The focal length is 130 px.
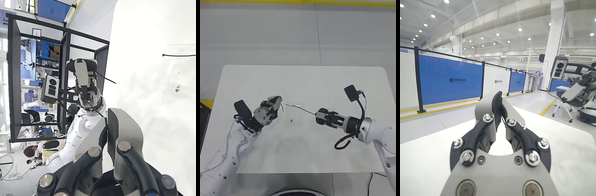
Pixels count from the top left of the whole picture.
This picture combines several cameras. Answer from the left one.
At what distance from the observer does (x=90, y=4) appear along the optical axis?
2.656 metres

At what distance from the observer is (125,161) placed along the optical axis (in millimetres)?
73

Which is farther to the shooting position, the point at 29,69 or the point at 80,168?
the point at 29,69

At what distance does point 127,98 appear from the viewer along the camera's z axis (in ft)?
1.613

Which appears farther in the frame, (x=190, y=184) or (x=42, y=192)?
(x=190, y=184)

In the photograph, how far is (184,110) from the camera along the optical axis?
281mm

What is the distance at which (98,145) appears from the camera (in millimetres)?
89

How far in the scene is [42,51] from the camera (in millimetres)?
3963

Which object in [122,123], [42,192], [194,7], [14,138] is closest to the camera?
[42,192]

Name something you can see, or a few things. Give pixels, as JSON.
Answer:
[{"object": "clear stand", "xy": [189, 73]}]

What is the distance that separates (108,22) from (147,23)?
5.687 feet

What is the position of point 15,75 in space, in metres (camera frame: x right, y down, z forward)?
(-0.549, -0.145, 0.883)

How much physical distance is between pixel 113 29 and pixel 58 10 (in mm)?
3392

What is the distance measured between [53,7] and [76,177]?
3.940 meters

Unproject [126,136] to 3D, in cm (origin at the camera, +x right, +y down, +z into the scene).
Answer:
(2.0, 2.8, 8.7)

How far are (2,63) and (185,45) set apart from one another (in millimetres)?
5804

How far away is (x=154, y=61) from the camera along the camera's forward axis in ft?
1.242

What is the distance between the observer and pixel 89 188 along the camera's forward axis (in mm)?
75
